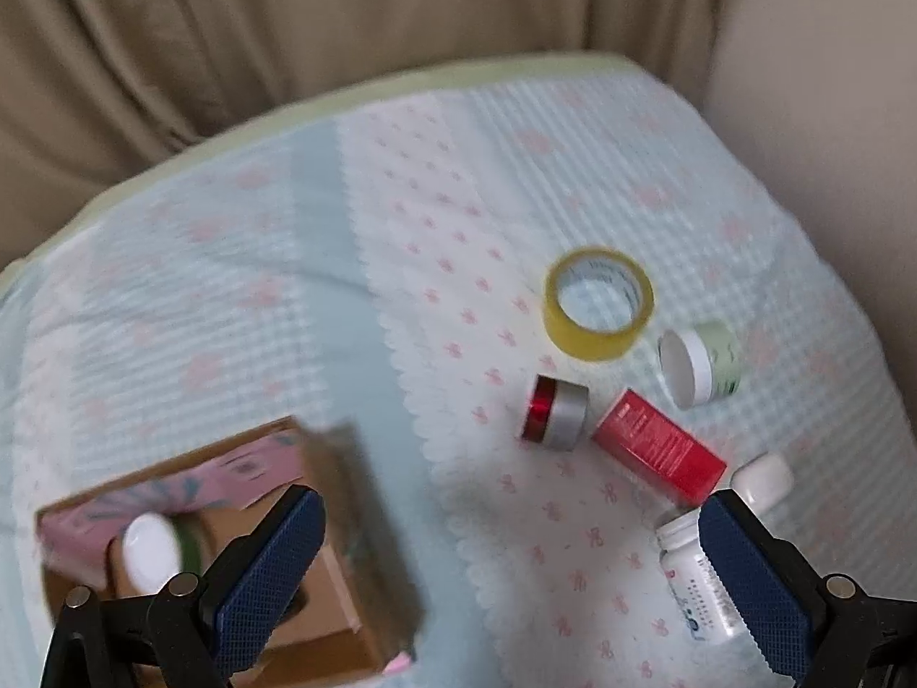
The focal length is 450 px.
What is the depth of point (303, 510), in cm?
9.7
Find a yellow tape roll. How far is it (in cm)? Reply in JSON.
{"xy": [599, 313], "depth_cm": 41.1}
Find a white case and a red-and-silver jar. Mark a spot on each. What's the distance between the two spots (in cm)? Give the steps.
White case: at (764, 477), depth: about 33.5 cm
Red-and-silver jar: at (556, 412), depth: about 32.2 cm
Gap in the image plane: about 19.7 cm
Depth gap = 33.5 - 32.2 = 1.3 cm
Straight-line distance = sqrt(gap in the image plane^2 + depth gap^2) = sqrt(19.7^2 + 1.3^2) = 19.7 cm
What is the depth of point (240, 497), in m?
0.321
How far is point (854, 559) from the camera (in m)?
0.311
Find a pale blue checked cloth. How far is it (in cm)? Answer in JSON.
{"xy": [442, 226], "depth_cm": 44.8}
